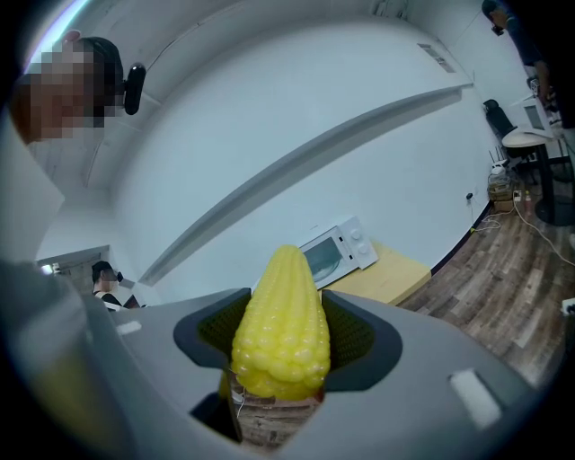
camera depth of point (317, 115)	0.747 m
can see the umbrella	no
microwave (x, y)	(337, 247)
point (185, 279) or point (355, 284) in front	point (355, 284)
